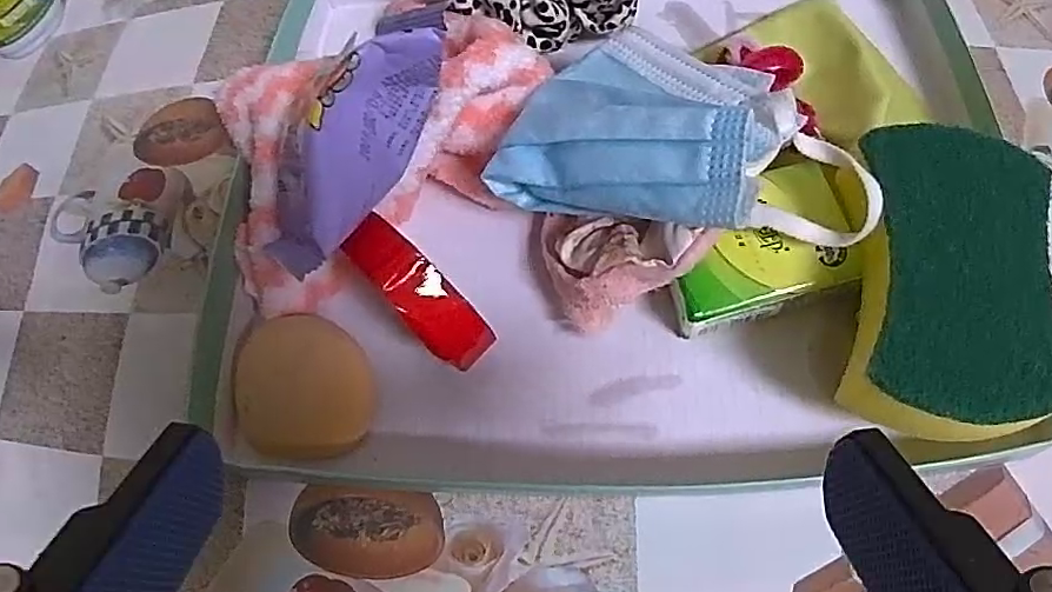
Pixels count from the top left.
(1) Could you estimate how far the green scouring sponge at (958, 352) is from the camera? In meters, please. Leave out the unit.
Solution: 0.171
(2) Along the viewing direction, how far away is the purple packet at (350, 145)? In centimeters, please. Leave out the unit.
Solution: 20.1
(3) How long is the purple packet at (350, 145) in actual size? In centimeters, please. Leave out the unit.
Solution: 8.7
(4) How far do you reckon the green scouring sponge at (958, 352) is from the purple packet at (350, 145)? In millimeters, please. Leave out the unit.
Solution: 182
